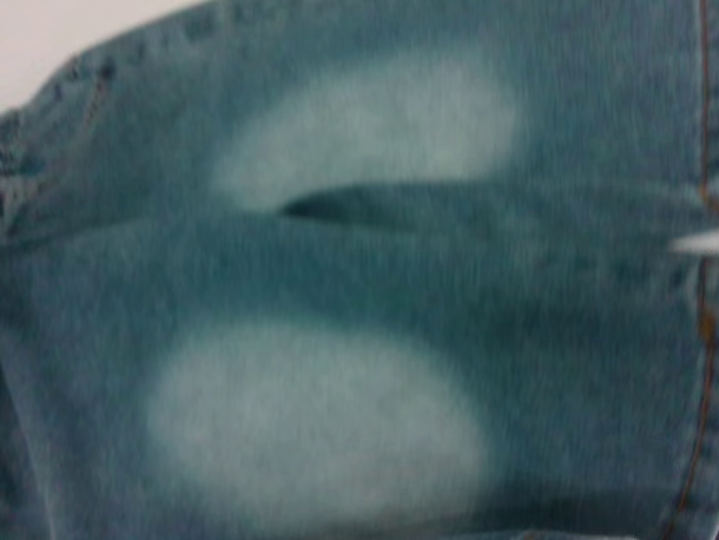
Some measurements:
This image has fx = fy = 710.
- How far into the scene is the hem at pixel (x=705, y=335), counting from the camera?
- approx. 23.8 centimeters
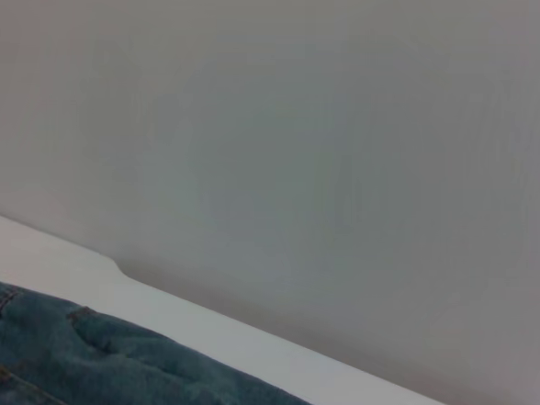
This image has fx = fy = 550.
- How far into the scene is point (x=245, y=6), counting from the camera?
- approx. 41.0 centimeters
